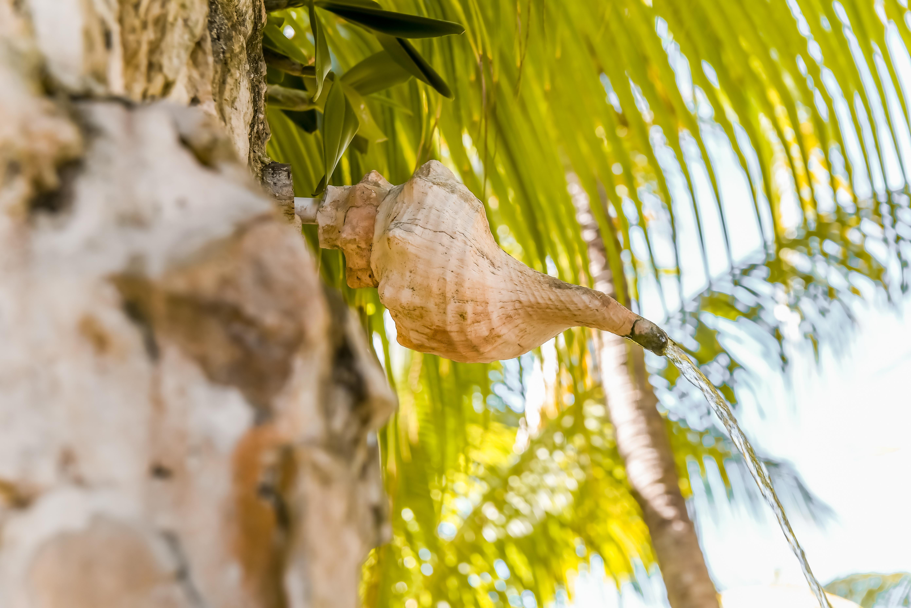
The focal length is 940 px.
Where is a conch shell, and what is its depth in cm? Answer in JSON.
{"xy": [457, 272], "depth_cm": 72.9}
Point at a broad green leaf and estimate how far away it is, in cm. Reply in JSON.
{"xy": [336, 127], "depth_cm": 86.1}
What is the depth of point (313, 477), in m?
0.43
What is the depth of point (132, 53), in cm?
49.2
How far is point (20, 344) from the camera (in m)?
0.42
